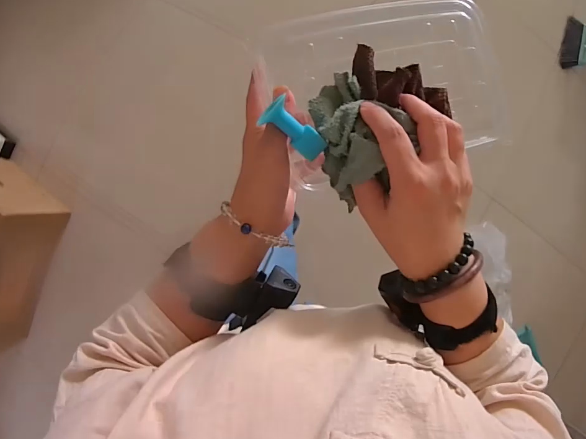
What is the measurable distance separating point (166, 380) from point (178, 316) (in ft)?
0.284

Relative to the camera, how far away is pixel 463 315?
11.09 inches

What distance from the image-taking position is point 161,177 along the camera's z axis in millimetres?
1434

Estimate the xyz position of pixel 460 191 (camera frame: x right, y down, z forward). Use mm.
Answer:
(121, -21, 256)

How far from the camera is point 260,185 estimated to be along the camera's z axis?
0.283 meters

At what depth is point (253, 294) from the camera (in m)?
0.317

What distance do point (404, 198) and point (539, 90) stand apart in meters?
1.426

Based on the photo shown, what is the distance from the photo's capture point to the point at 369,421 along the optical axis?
0.659 ft

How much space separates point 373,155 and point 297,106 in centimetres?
7.3

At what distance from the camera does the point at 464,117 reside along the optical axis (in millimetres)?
299

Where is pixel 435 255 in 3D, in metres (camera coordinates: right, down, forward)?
(0.103, 0.026, 0.263)

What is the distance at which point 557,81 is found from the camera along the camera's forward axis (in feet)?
3.944

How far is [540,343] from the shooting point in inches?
51.15

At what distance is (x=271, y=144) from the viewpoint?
0.280 m

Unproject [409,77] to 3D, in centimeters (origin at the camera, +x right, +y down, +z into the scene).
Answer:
(8.4, -10.6, 25.9)

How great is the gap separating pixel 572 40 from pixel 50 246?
2126mm
